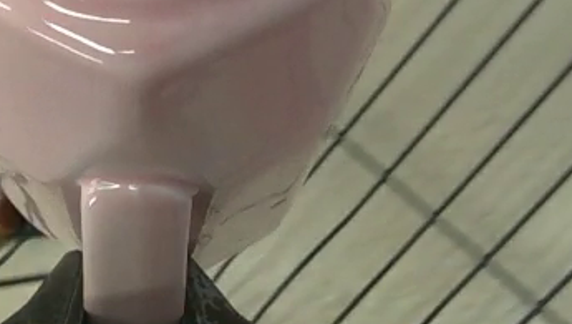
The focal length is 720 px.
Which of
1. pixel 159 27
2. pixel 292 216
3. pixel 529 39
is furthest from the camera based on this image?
pixel 292 216

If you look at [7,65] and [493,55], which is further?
[493,55]

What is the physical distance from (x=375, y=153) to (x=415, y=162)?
0.018 metres

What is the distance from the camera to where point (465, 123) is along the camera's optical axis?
33.7 centimetres

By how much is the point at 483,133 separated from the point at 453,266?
6.0cm

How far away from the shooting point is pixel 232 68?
9.4 centimetres

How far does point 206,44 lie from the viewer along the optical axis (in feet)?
0.295

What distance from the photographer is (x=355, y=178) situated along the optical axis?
1.157 ft

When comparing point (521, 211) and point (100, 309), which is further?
point (521, 211)

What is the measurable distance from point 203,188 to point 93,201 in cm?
1.7

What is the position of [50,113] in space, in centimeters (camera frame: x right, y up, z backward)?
(-3.2, 0.6, -9.3)

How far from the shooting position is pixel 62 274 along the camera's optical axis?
0.388ft

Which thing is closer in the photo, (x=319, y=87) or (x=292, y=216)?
(x=319, y=87)

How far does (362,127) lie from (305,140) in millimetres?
240

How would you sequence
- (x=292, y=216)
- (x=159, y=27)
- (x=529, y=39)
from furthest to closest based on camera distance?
1. (x=292, y=216)
2. (x=529, y=39)
3. (x=159, y=27)

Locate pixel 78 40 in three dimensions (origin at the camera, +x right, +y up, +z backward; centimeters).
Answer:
(-2.6, 1.5, -8.6)

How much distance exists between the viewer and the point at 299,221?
1.189 feet

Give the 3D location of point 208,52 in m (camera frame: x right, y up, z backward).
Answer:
(-0.010, 0.014, -0.091)

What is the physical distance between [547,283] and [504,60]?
95 millimetres

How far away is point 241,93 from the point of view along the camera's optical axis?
0.098m

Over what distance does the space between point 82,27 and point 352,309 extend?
0.287 meters

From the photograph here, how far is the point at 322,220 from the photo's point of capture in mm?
358

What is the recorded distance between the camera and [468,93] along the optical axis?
1.106 ft
